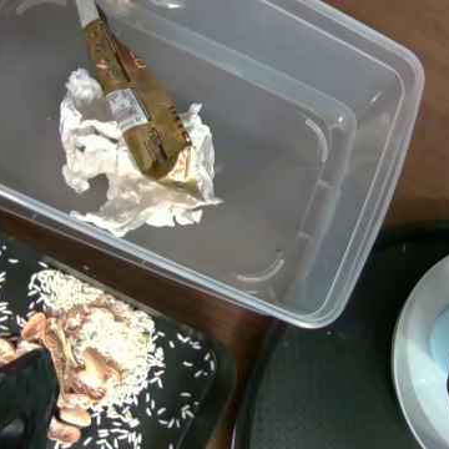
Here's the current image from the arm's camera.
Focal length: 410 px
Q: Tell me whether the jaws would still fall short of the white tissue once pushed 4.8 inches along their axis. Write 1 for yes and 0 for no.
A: 1
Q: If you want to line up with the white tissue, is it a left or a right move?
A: left
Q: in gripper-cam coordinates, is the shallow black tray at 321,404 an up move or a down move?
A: down
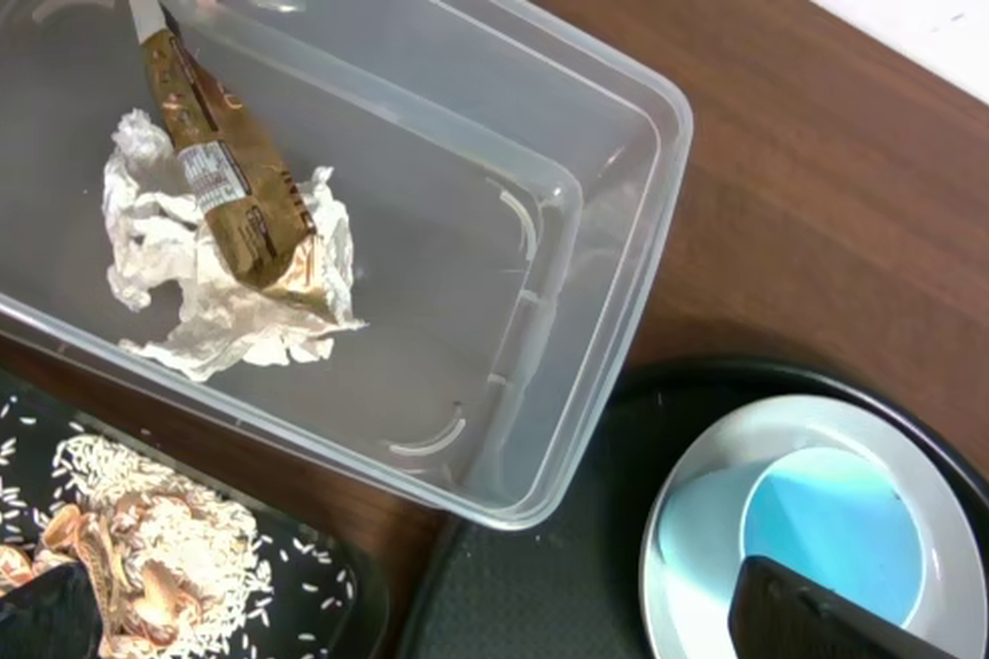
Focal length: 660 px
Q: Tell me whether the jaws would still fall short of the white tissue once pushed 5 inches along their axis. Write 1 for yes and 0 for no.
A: 1
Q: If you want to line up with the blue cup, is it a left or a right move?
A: right
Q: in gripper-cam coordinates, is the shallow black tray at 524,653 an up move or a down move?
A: down
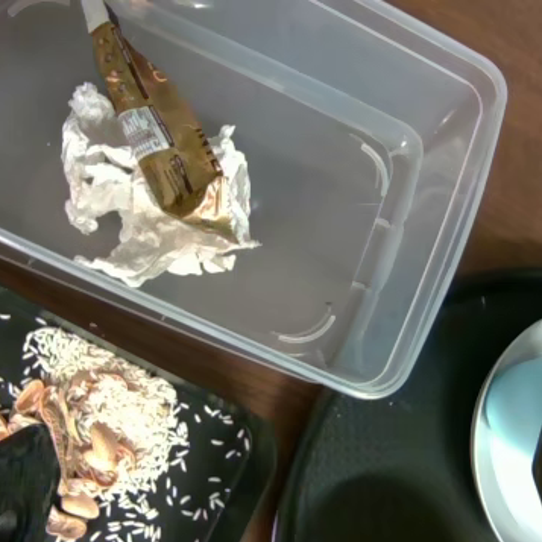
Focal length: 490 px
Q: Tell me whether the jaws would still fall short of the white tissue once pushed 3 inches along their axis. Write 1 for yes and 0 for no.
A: 1
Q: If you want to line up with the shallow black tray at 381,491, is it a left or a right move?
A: right
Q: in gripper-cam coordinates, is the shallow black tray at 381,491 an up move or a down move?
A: down
